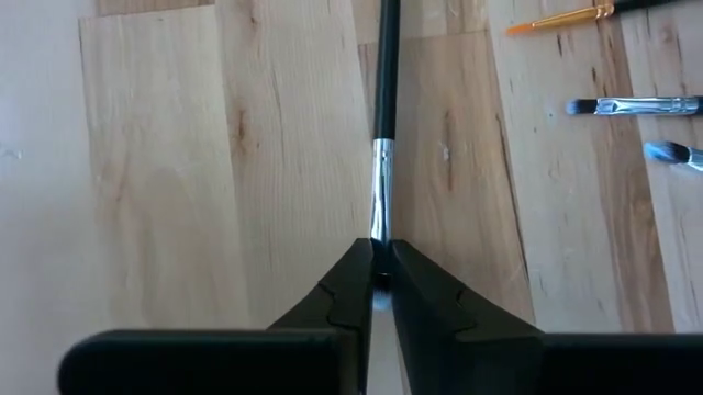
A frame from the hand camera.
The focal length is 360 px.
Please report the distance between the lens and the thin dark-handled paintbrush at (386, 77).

10 centimetres.

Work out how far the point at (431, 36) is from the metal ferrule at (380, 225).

6 centimetres.

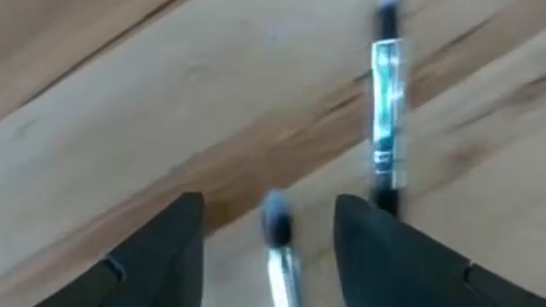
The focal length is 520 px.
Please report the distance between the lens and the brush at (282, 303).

12 centimetres.

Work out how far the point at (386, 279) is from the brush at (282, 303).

4 centimetres.

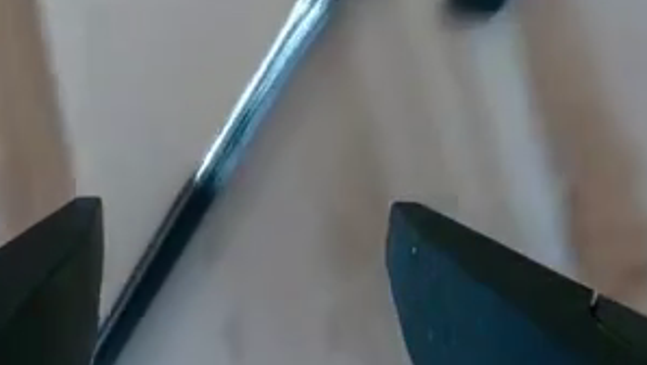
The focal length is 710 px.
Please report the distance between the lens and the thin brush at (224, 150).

13 centimetres.

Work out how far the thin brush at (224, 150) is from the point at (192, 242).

2 centimetres.

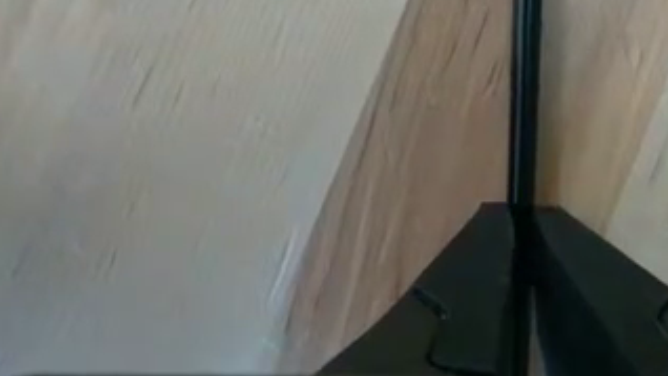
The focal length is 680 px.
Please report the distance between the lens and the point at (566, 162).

10 centimetres.

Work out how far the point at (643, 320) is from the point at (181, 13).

8 centimetres.

